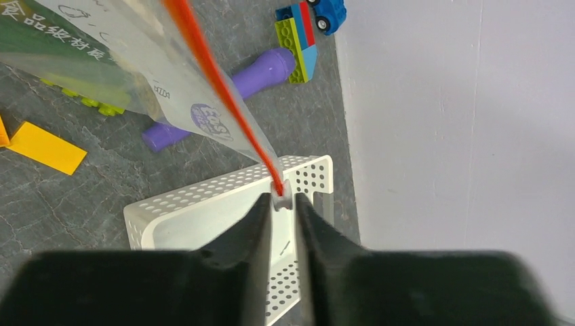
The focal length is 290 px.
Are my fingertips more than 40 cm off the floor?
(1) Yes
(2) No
2
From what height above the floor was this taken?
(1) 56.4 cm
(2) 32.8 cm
2
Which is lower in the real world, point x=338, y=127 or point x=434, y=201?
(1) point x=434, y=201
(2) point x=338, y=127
2
